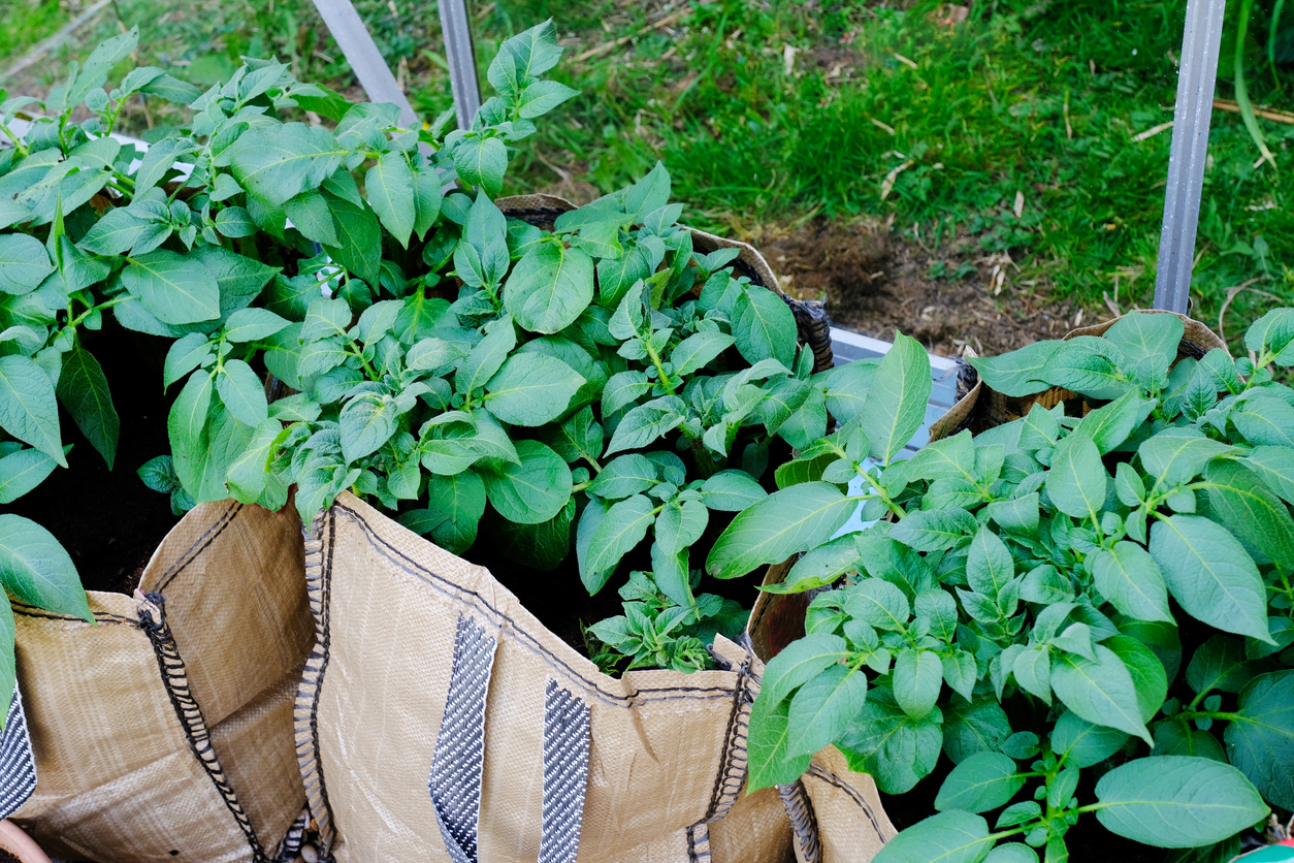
Looking through the camera, the tan fabric sack seen at <1011, 408> is about one hundred eighteen centimetres away.
Between the green leaf seen at <1177, 801> and the spot at pixel <188, 663>, the lens is nearest to the green leaf seen at <1177, 801>.
The range from the camera to the spot at pixel <831, 611> is ninety-nine centimetres.
The spot at pixel <960, 728> sits ninety-nine centimetres from the camera.
The spot at pixel <1292, 614> has a depth from the camera of ninety-six centimetres.
The green leaf seen at <1177, 801> and the tan fabric sack seen at <1011, 408> sit about thirty-seven centimetres from each other.
